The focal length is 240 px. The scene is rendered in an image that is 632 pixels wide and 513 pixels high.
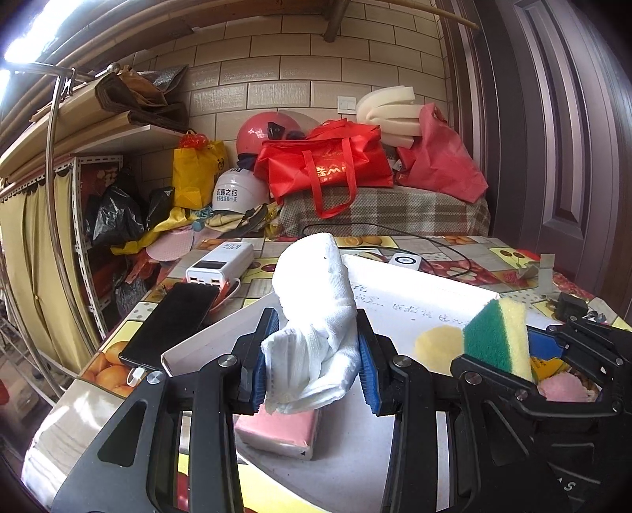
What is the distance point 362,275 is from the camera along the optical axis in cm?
36.5

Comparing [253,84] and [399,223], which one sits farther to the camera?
[253,84]

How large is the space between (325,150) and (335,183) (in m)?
0.111

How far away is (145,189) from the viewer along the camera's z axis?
2.850 ft

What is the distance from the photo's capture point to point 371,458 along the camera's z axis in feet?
0.393

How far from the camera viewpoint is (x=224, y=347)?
0.705 ft

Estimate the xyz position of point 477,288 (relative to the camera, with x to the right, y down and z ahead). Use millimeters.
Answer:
(217, 39, 265)

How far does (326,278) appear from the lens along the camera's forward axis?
10.3 cm

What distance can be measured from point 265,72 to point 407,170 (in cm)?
73.3

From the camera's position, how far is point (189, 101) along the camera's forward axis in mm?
823

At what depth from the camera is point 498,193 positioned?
0.668m

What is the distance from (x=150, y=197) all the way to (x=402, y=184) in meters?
0.912

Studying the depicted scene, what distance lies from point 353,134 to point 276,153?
23.8 cm

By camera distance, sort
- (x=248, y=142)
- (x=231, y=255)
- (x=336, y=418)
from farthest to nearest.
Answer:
(x=248, y=142) > (x=231, y=255) > (x=336, y=418)

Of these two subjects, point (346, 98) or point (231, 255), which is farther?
point (346, 98)

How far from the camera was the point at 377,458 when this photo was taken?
119 mm

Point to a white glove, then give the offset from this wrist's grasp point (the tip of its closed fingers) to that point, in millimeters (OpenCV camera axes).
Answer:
(316,316), offset (2, -12, -37)

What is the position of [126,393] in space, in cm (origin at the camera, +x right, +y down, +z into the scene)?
(-16.8, 12.2, 14.5)
